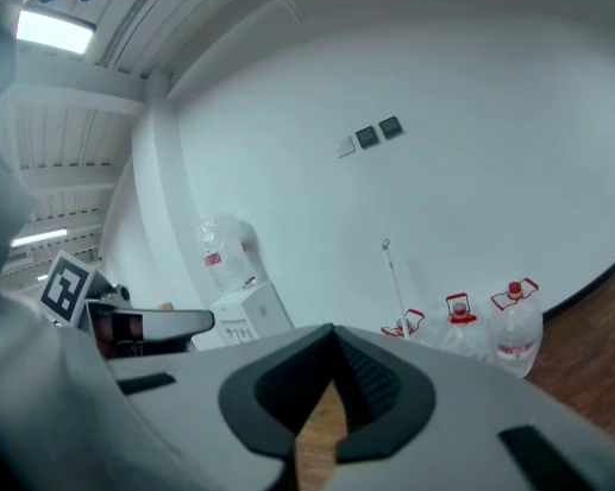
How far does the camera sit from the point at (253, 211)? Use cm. 110.8 centimeters
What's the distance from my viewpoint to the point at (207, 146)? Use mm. 1165 millimeters
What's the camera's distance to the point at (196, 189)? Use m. 1.290 meters
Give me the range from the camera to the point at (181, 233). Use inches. 46.8 inches
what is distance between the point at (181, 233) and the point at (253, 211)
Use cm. 59.7 centimeters
